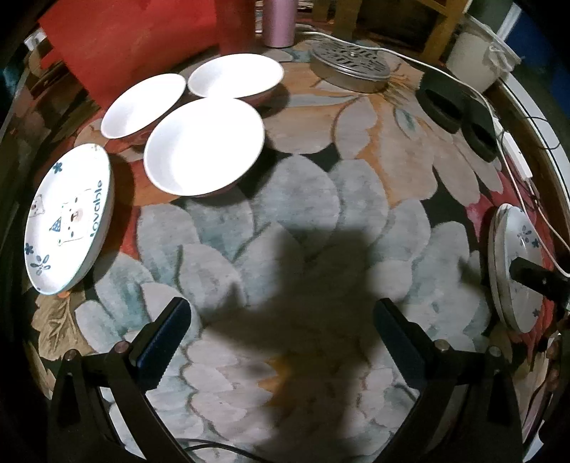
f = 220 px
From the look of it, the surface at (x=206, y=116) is 0.185 metres from the camera.
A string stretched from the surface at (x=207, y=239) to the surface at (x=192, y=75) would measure 0.200 metres.
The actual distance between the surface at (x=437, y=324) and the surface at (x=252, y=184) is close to 0.243 metres.
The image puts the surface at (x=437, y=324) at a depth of 0.177 metres.
